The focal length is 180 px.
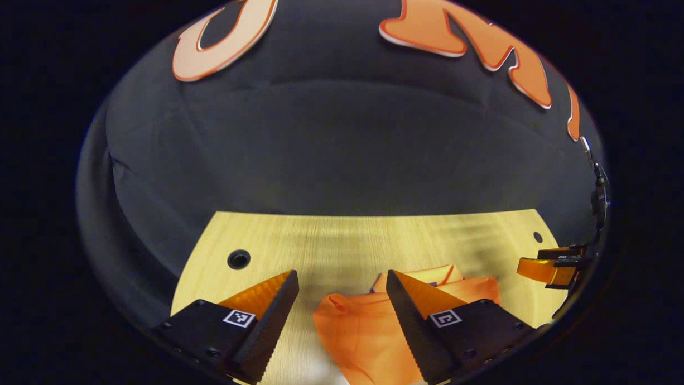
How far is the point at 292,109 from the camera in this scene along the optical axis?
219 mm

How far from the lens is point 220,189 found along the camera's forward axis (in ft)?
0.981

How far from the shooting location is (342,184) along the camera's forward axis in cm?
32.7

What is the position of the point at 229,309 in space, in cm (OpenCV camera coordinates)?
(-6.1, 7.0, 6.1)

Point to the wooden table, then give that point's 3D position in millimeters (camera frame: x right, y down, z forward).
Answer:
(342, 240), at (1, 110, 346)

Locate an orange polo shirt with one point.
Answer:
(364, 335)

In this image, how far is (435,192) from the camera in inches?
12.52

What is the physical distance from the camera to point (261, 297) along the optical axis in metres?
0.087

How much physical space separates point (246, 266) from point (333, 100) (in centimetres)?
37.8

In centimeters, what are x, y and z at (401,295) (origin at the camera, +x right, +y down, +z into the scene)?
(4.3, 8.3, 10.2)

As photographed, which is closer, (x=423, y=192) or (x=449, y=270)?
(x=449, y=270)

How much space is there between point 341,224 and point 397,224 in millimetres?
120

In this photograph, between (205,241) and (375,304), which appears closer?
(375,304)

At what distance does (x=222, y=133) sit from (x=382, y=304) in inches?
15.94

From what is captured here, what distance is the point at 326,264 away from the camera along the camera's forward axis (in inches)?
12.00

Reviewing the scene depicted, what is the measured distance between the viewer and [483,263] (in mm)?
246

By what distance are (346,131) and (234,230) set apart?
356 mm

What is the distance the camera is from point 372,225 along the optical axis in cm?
36.7
